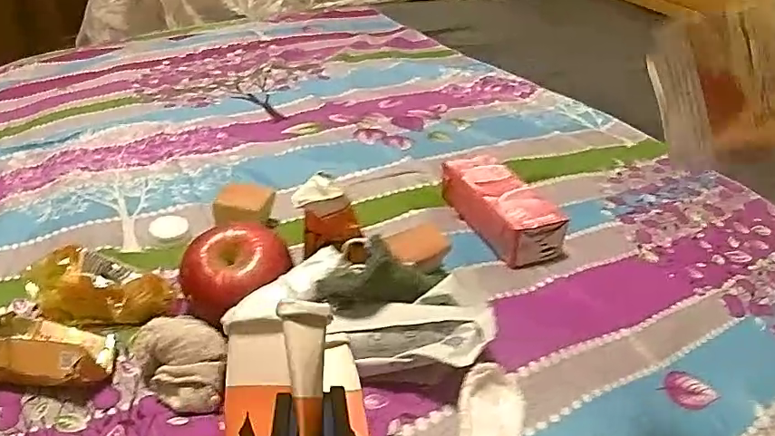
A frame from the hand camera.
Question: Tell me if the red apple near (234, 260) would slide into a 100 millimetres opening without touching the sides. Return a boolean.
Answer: True

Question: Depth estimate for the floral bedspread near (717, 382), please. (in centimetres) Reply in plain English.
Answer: The distance from the camera to the floral bedspread near (717, 382) is 30.6 centimetres.

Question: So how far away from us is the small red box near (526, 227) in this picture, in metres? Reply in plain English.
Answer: The small red box near (526, 227) has a depth from the camera of 0.418 metres.

